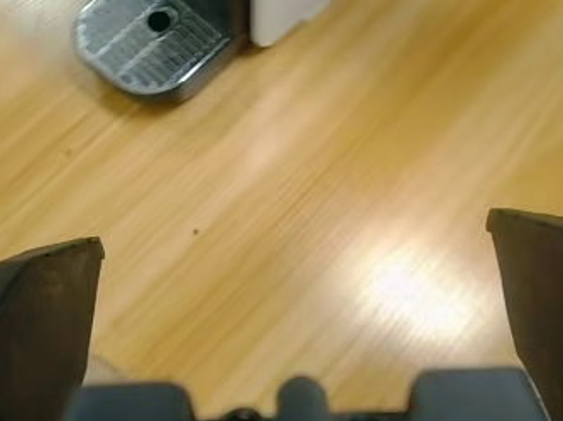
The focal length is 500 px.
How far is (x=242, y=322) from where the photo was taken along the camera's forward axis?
0.30 meters

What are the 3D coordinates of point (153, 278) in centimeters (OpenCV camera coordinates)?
(-8.0, 4.2, 30.9)

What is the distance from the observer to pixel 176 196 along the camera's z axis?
0.33 metres

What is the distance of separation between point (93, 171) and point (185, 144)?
6.1 cm

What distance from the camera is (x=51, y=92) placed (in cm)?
34.8

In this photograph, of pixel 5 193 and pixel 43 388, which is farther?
pixel 5 193

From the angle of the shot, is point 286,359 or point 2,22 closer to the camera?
point 286,359

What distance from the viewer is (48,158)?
33.1 centimetres

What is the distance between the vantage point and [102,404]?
5.4 cm

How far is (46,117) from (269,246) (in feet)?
0.56

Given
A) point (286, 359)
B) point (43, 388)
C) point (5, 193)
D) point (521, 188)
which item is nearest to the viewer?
point (43, 388)

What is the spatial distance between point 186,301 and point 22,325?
8.74 inches

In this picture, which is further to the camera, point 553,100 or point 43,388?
point 553,100

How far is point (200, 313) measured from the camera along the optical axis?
303 millimetres

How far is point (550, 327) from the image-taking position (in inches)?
3.67

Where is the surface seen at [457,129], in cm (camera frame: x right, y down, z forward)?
(12.4, -5.6, 36.3)

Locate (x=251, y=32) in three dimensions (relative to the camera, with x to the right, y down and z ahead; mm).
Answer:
(-20, -116, 352)

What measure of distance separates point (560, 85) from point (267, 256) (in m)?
0.25

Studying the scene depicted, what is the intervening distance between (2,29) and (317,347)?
30.1 centimetres

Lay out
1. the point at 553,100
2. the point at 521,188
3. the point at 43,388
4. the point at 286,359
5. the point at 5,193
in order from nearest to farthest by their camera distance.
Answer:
the point at 43,388
the point at 286,359
the point at 5,193
the point at 521,188
the point at 553,100

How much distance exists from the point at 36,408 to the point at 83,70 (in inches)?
12.23

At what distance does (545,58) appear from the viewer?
1.278 ft

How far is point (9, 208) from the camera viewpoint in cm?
31.7
